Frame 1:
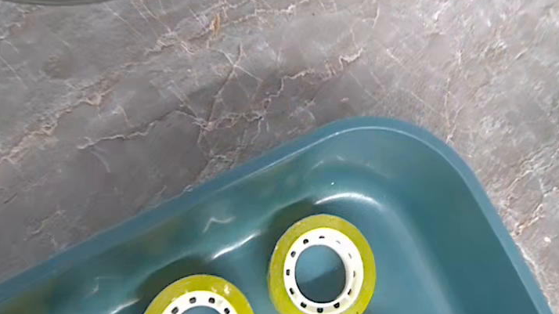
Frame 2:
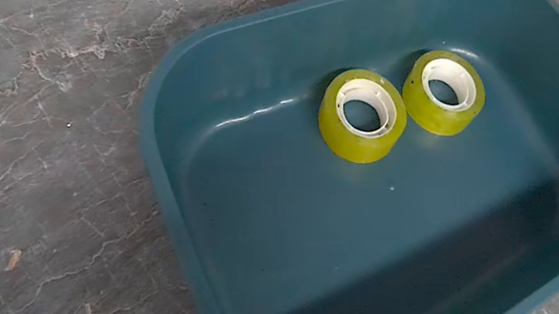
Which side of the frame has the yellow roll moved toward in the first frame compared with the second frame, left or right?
Left.
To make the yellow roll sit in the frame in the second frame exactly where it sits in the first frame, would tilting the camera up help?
Yes.
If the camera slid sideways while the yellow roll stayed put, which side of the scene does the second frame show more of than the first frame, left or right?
Left.
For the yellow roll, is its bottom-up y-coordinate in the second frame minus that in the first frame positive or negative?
Positive.
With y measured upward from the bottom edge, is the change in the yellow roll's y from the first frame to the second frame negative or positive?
Positive.
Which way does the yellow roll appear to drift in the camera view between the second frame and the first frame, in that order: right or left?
Left.
